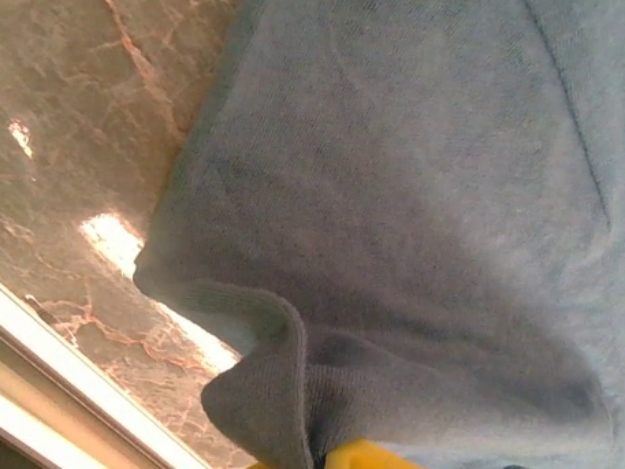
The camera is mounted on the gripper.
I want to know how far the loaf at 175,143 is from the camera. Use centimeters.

This photo doesn't show any loaf.

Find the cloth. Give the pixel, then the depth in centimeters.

426,188, 12.9 cm

